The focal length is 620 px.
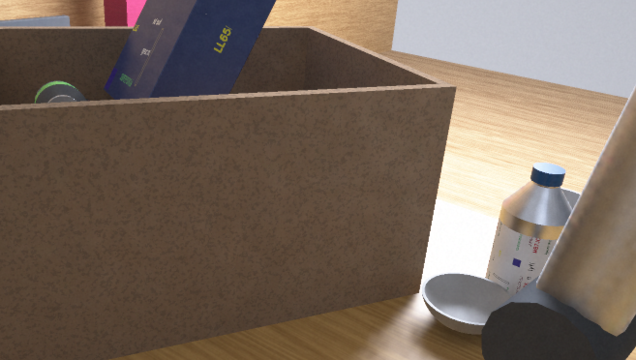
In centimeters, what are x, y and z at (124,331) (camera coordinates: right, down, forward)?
(-16.1, 12.6, 50.3)

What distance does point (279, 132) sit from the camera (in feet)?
1.625

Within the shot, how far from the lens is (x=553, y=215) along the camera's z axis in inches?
23.06

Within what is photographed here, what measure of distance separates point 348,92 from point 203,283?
202mm

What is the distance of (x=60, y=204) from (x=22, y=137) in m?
0.056

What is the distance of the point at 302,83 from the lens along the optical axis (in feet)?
2.673

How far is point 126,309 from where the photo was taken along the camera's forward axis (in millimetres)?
496

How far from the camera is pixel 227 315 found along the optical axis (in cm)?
54.3

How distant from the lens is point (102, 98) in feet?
2.318

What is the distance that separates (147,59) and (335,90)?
0.619 ft

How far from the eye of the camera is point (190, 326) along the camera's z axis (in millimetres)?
531

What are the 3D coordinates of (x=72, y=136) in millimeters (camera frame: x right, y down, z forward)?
(-171, -30, 424)

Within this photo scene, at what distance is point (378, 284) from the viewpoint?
61.1 centimetres

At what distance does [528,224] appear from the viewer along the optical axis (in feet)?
1.931

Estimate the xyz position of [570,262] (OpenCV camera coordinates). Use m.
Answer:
(0.159, 0.052, 0.392)
